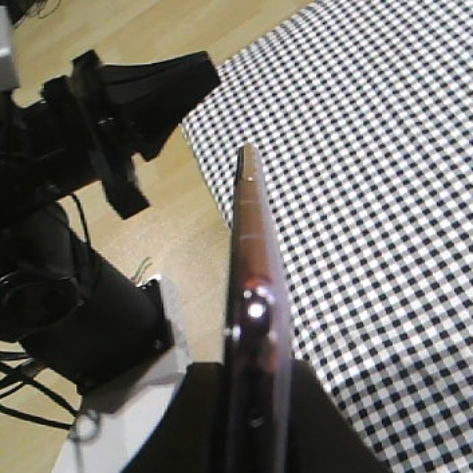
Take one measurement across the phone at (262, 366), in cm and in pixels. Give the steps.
Actual size ≈ 1.0 cm
Endpoints: (223, 365), (289, 368)
Size in pixels = sqrt((289 - 223)^2 + (368 - 365)^2) = 66 px
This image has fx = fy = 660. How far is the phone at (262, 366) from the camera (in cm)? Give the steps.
Depth = focal length * actual size / size in pixels = 660 * 1.0 / 66 = 10.0 cm
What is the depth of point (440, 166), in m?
0.904
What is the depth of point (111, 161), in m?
0.392
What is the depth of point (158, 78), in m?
0.431
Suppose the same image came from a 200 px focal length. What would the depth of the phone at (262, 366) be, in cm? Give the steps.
Depth = focal length * actual size / size in pixels = 200 * 1.0 / 66 = 3.0 cm
